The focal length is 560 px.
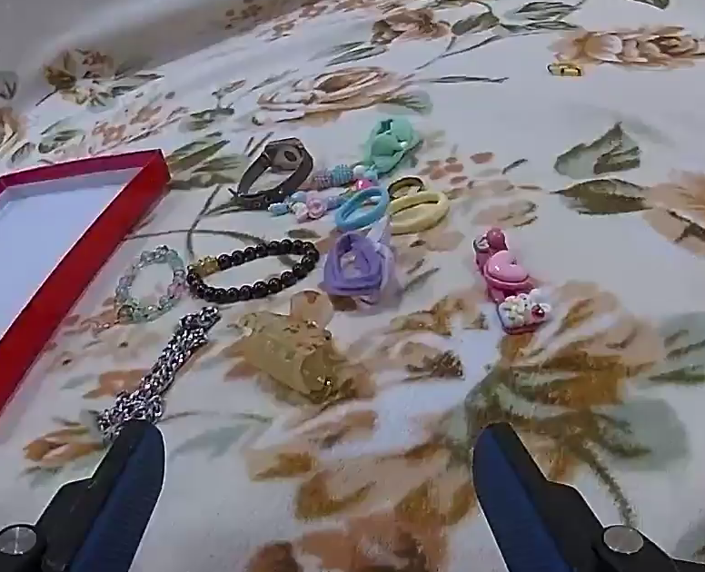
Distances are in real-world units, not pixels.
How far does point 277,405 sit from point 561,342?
4.52 inches

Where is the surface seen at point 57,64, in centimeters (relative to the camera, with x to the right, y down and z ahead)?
(-39.9, -30.6, 64.5)

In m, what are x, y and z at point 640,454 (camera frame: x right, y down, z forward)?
(0.099, 0.057, 0.167)

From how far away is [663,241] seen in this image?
232mm

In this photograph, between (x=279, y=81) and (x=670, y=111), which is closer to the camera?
(x=670, y=111)

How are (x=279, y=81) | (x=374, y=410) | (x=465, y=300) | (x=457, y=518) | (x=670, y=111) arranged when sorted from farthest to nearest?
(x=279, y=81) > (x=670, y=111) > (x=465, y=300) > (x=374, y=410) > (x=457, y=518)

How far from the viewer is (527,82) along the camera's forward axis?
404mm

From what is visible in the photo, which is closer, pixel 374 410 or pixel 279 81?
pixel 374 410

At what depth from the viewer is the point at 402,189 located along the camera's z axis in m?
0.341

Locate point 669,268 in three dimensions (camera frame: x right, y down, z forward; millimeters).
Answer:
(140, -8, 219)

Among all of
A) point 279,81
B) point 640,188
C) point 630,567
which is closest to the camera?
point 630,567

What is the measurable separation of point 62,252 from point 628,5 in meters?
0.606

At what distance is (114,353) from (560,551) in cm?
26.0

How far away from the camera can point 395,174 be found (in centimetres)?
35.4

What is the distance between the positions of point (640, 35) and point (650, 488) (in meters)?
0.442

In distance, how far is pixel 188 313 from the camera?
0.293 metres

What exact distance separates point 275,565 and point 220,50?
0.629 meters

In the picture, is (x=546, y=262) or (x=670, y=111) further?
(x=670, y=111)

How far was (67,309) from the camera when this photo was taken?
0.326 m

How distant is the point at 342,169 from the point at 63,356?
8.38 inches

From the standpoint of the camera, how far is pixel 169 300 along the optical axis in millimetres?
303

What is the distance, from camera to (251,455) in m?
0.201

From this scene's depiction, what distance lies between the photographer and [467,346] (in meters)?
0.217
